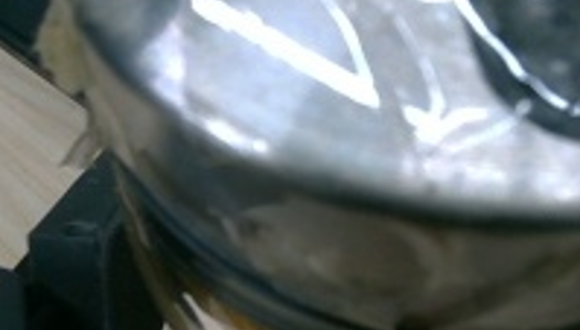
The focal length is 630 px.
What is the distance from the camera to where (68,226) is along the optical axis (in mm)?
76

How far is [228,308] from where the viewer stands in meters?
0.065

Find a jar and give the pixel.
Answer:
(470, 97)

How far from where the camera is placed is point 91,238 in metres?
0.074

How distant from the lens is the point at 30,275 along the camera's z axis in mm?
75
